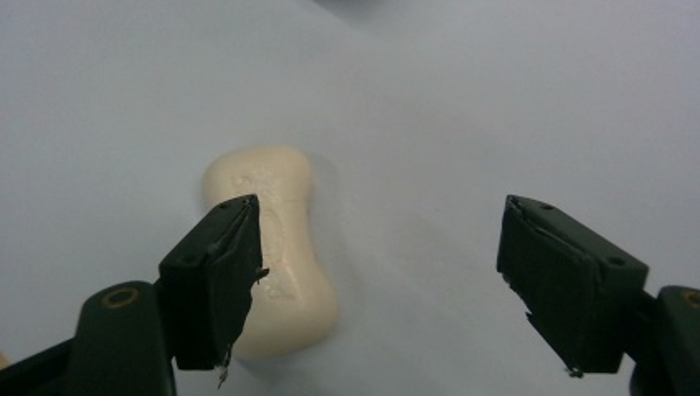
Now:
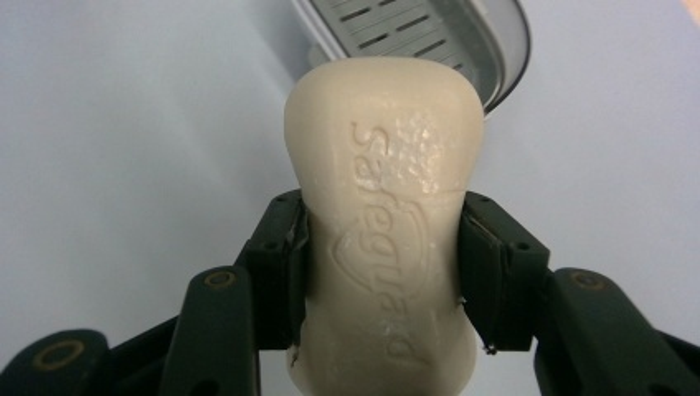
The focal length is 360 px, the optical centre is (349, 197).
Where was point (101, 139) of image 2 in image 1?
[103, 45]
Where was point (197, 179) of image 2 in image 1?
[196, 59]
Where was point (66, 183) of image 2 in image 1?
[76, 86]
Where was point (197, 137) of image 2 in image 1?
[190, 27]
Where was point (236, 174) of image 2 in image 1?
[232, 47]
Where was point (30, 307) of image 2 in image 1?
[51, 199]
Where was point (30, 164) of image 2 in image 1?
[41, 77]
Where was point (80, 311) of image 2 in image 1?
[100, 193]
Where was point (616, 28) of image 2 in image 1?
out of view
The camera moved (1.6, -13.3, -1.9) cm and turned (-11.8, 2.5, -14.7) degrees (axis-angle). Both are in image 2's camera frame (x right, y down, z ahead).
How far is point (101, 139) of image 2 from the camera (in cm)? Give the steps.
Same point in image 1: (103, 45)
Lens distortion: small
Without the rotation = (103, 45) rotated by (11.8, -2.5, 14.7) degrees = (107, -133)
Shift in y = -133 - 139 = -272 px
Pixels from centre = -133 - 197 = -330 px
Depth = (focal length * move down - pixels from centre * move ahead) / shift = (360 * (-13.3) - (-330) * (-1.9)) / (-272) = (-4788 - 627) / (-272) = -5415 / (-272) = 19.9 cm
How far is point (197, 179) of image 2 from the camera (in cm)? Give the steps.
Same point in image 1: (196, 59)
Lens distortion: small
Without the rotation = (196, 59) rotated by (11.8, -2.5, 14.7) degrees = (213, -82)
Shift in y = -82 - 179 = -261 px
Pixels from centre = -82 - 197 = -279 px
Depth = (focal length * move down - pixels from centre * move ahead) / shift = (360 * (-13.3) - (-279) * (-1.9)) / (-261) = (-4788 - 530.1) / (-261) = -5318.1 / (-261) = 20.4 cm
